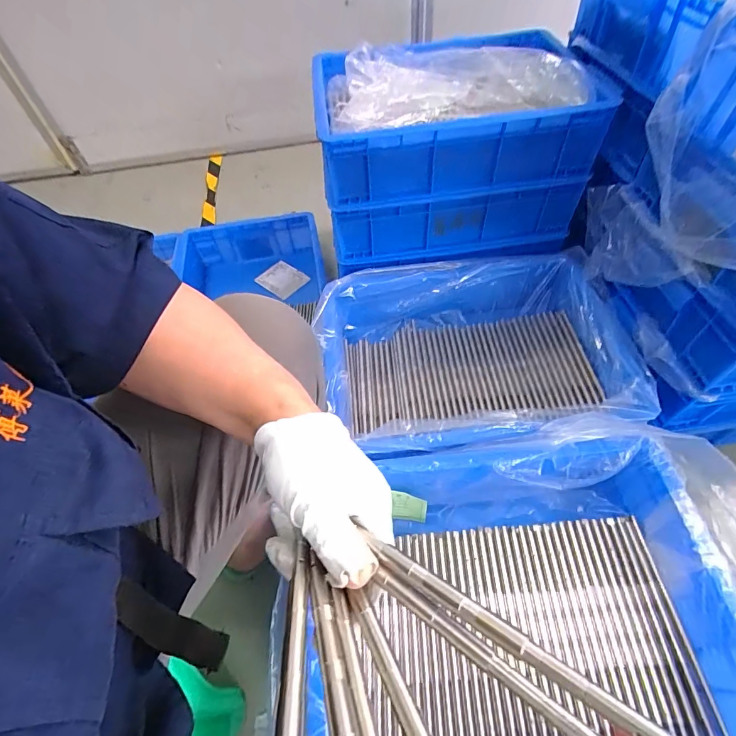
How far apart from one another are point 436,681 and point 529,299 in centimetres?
54.8

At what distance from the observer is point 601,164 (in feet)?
1.984

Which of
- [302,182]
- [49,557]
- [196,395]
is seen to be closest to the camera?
[49,557]

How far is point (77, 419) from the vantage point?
0.732 ft

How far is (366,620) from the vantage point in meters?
0.188

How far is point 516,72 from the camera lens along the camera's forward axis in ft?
1.929

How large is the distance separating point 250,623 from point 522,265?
682 mm

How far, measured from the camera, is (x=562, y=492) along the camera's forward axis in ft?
1.746

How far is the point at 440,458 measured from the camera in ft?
1.578

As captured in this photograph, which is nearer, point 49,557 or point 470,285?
point 49,557

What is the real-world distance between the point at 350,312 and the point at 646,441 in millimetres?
436

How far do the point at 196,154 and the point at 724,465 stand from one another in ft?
5.136

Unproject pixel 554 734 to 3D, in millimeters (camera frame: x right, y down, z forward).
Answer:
(176, 347, 385)

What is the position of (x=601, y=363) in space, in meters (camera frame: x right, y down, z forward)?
(0.326, -0.006, 0.567)

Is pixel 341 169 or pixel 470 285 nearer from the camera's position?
pixel 341 169

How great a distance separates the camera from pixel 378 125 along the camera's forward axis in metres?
0.555

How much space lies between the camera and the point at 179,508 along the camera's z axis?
13.94 inches

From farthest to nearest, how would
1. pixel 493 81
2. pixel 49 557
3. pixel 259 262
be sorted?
pixel 259 262 > pixel 493 81 > pixel 49 557

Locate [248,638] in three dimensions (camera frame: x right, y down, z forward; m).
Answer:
(-0.167, 0.380, 0.573)

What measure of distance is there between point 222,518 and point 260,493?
0.038 m

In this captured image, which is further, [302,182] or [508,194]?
[302,182]

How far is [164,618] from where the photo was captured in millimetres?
279

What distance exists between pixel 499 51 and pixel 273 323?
20.57 inches
